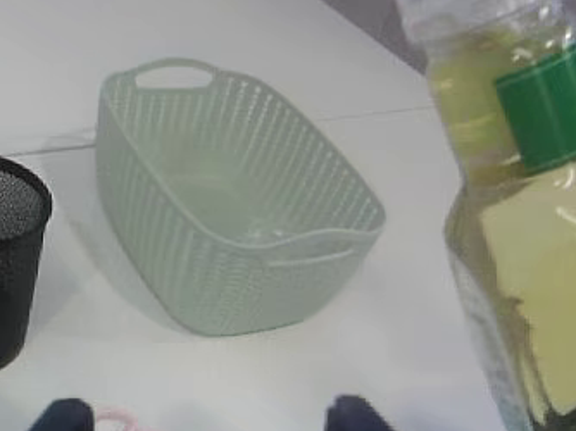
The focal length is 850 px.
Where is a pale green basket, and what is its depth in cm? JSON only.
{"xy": [221, 192], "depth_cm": 69.4}
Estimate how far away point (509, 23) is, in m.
0.220
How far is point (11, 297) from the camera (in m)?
0.461
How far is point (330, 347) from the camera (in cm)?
58.3
